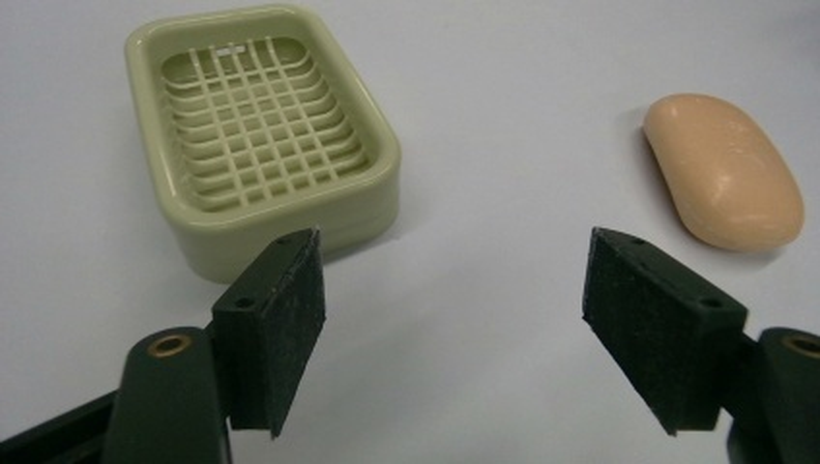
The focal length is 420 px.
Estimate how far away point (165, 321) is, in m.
0.142
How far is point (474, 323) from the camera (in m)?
0.153
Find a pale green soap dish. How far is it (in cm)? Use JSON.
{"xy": [262, 136], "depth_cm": 17.3}
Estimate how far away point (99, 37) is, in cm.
22.0
